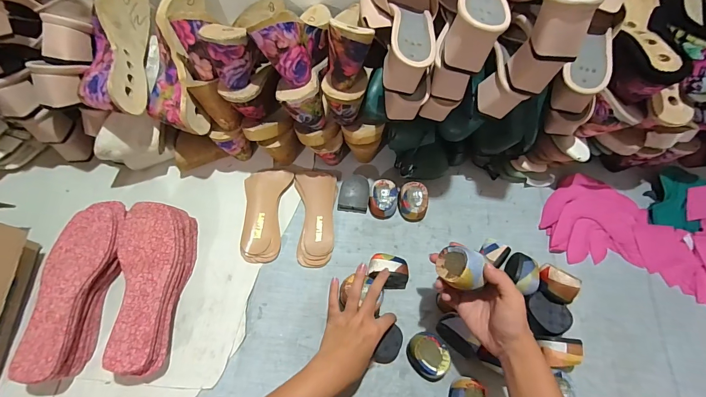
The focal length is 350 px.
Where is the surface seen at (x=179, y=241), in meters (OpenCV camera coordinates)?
(-0.268, 0.066, 0.541)

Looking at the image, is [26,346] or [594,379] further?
[594,379]

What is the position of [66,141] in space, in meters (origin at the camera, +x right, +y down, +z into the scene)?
(-0.503, -0.099, 0.616)

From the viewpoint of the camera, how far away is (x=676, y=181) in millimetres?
593

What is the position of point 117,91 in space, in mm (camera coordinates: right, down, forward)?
(-321, -145, 479)

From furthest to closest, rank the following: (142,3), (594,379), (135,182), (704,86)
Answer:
1. (135,182)
2. (142,3)
3. (594,379)
4. (704,86)

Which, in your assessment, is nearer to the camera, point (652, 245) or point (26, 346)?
point (26, 346)

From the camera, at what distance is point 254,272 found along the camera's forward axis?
22.36 inches

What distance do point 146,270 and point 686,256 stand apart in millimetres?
836

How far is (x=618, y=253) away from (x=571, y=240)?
79 mm

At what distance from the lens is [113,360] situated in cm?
45.3

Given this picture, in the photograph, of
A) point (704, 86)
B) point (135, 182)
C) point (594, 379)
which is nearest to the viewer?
point (704, 86)

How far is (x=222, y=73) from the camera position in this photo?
0.470 meters

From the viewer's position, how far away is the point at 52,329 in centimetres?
47.3

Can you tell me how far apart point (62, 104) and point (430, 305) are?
2.072ft

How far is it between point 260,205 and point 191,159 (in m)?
0.149

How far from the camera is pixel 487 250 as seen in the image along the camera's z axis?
0.545 meters

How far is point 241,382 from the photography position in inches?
19.62

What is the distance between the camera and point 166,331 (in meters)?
0.503

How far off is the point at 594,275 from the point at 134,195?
79.6cm

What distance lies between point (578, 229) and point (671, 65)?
0.268 metres

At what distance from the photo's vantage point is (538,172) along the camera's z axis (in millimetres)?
624

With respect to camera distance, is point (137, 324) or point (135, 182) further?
point (135, 182)
